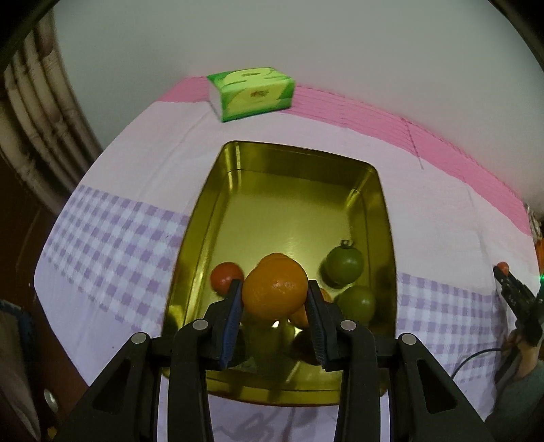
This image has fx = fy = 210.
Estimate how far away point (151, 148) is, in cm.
27.1
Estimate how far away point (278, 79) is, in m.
0.284
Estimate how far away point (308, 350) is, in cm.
16.2
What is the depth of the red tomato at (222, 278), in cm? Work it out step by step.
Real size ≈ 2.9 cm
Edge pixels: (211, 288), (238, 266)
Size in pixels = √((238 − 211)² + (288 − 266)²) = 35 px
Depth = focal length × real size / size in pixels = 210 × 2.9 / 35 = 17.4 cm
